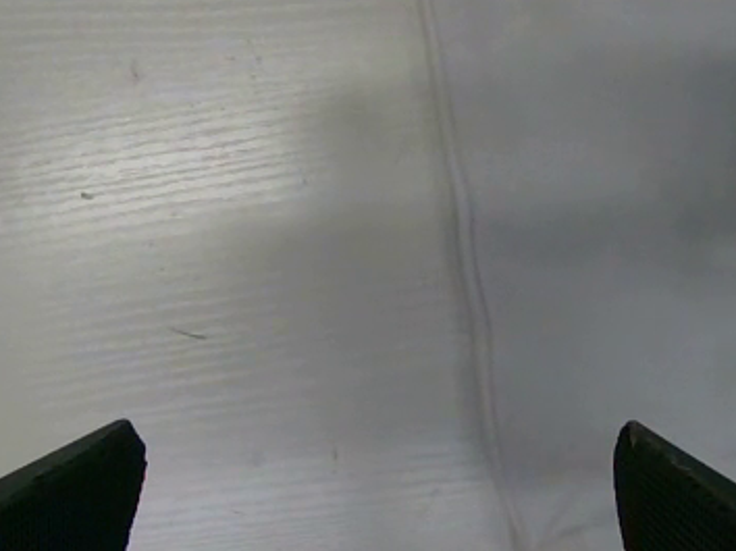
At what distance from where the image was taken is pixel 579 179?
28.6 centimetres

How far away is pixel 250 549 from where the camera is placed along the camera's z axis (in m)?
0.30

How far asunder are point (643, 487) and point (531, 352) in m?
0.17

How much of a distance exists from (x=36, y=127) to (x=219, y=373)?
10.1 cm

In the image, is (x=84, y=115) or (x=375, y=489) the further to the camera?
(x=375, y=489)

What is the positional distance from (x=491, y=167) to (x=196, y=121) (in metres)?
0.10

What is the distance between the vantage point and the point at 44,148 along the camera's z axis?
0.910ft

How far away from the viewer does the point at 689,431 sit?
0.30m

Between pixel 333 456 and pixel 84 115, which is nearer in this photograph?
pixel 84 115

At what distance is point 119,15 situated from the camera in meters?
0.27

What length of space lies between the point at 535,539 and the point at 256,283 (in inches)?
5.64

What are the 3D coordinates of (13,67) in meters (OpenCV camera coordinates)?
(-0.114, -0.067, 0.274)

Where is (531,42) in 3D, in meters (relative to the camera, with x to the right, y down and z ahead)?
(0.055, -0.078, 0.279)

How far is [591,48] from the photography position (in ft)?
0.92

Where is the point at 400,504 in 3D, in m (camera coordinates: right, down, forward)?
(0.012, 0.086, 0.300)

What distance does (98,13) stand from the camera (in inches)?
10.73

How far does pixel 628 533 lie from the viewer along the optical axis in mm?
131

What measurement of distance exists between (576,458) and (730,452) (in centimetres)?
6.0

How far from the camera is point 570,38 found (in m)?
0.28

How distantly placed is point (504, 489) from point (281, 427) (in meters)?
0.09
